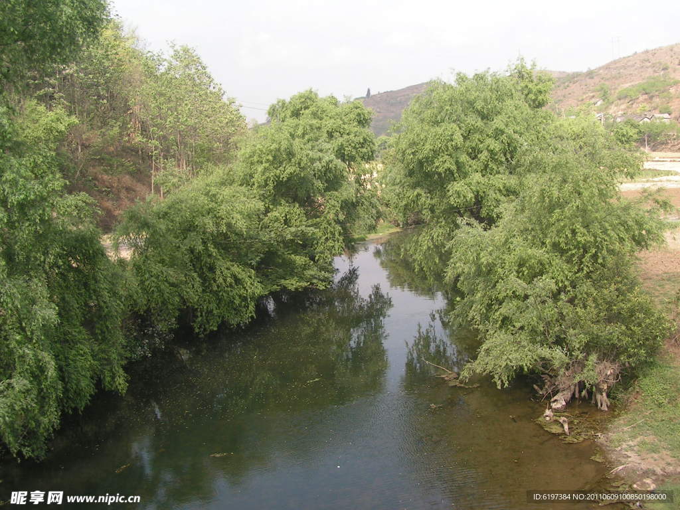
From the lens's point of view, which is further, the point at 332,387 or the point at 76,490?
the point at 332,387

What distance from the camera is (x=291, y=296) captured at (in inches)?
1242

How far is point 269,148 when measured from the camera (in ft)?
90.9

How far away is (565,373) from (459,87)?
14883 millimetres

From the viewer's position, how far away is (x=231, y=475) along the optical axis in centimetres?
1413

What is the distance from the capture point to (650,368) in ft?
53.9

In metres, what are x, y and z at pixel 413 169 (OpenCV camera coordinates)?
(3.51, -4.12, 26.69)

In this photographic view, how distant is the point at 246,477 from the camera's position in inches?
552

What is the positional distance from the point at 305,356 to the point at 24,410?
36.8 ft

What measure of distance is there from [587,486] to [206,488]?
29.4 ft

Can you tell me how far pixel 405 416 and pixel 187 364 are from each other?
9370 millimetres

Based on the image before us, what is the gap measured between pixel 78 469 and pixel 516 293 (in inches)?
512

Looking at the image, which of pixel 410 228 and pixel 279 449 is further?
pixel 410 228

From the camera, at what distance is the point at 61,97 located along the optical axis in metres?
37.5

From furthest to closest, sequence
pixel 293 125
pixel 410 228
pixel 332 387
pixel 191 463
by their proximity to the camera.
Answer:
pixel 410 228
pixel 293 125
pixel 332 387
pixel 191 463

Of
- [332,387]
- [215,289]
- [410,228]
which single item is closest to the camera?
[332,387]

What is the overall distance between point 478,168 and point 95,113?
3009 cm

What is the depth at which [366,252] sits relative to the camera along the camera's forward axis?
148ft

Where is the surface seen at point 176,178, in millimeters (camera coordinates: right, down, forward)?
(-8412, -3942, 28656)

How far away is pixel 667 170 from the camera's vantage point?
164 ft

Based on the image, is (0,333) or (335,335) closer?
(0,333)

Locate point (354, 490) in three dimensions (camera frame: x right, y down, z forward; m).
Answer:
(0.35, 5.59, 13.24)

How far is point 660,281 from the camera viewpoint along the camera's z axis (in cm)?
2150
